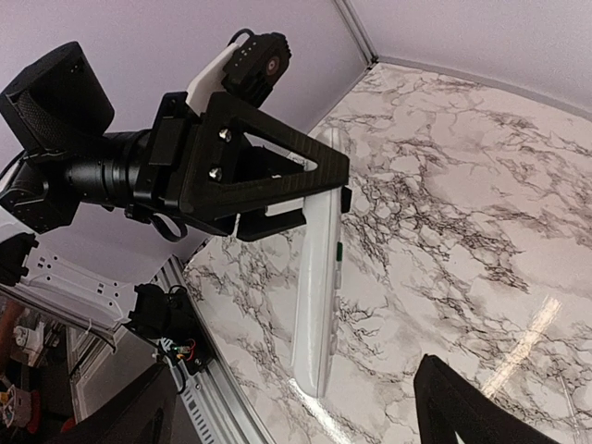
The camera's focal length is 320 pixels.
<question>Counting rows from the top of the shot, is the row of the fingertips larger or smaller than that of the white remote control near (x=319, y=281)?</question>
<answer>larger</answer>
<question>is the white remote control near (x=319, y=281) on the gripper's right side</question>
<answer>yes</answer>
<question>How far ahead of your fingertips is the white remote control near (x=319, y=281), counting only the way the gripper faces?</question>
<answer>5.8 cm</answer>
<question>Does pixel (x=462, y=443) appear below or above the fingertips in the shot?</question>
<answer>below</answer>
